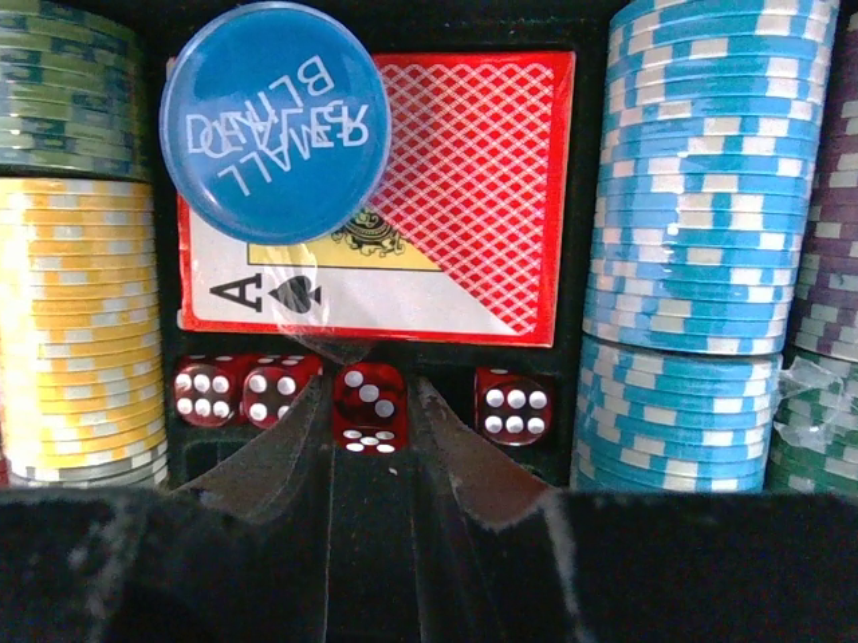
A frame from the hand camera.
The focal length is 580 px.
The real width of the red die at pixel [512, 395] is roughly 2 centimetres.
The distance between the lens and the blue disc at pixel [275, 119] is 12 centimetres.
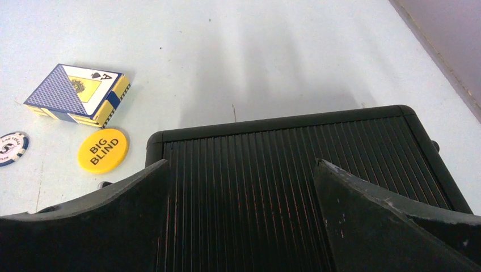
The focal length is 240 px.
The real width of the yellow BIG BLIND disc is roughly 5 centimetres.
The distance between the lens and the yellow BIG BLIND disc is 25 centimetres.
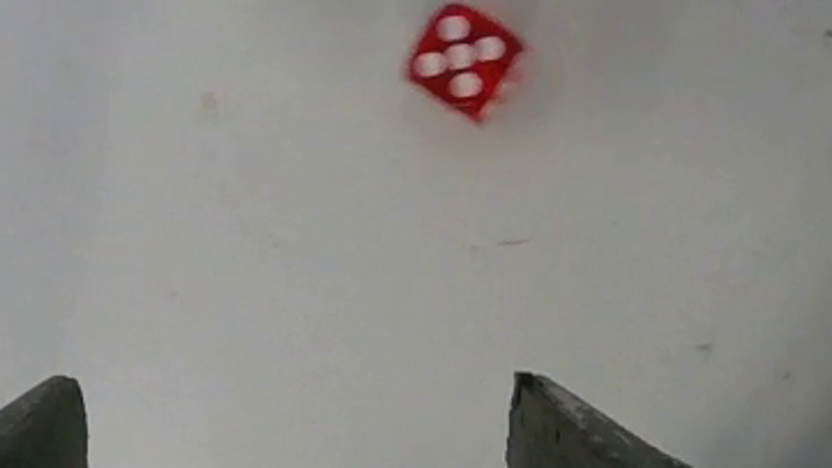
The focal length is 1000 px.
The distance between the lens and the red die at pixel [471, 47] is 19 centimetres.
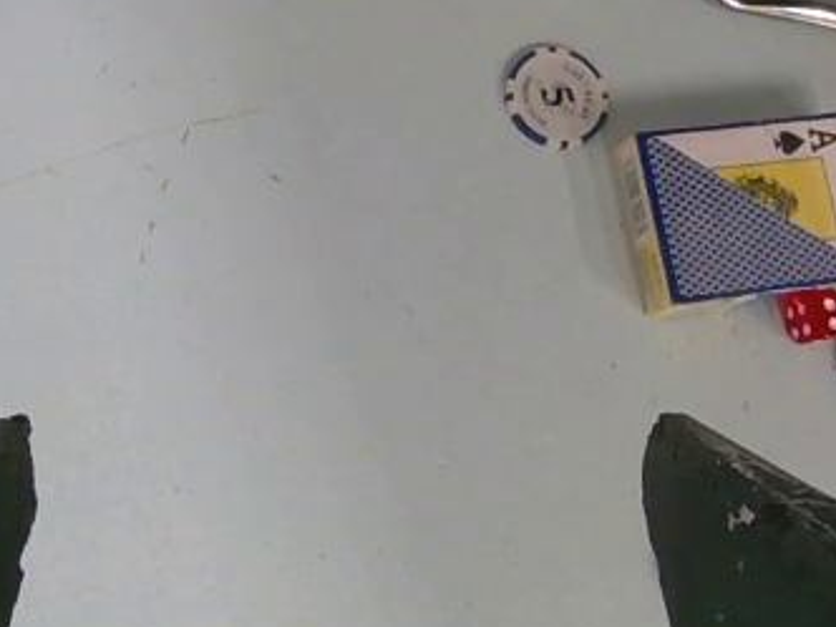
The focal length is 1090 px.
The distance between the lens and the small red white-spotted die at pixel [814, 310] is 40 centimetres.
